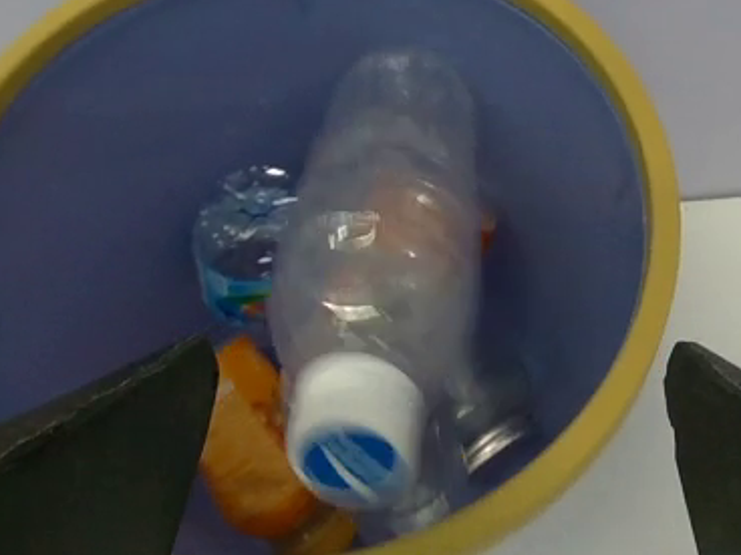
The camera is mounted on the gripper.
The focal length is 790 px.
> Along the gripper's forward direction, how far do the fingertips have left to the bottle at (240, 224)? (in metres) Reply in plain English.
Ignoring sideways offset, the bottle at (240, 224) is ahead of the fingertips along the approach axis by 0.178 metres.
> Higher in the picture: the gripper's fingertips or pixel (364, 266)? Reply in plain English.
Pixel (364, 266) is higher in the picture.
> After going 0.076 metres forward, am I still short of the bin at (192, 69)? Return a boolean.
true
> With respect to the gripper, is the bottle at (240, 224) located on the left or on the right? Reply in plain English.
With respect to the fingers, the bottle at (240, 224) is located on the left.
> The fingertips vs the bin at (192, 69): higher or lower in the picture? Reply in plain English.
In the picture, the fingertips appear lower than the bin at (192, 69).
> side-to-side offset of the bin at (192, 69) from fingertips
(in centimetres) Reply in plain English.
In the left-right direction, the bin at (192, 69) is displaced from the claw by 10.9 centimetres to the left.
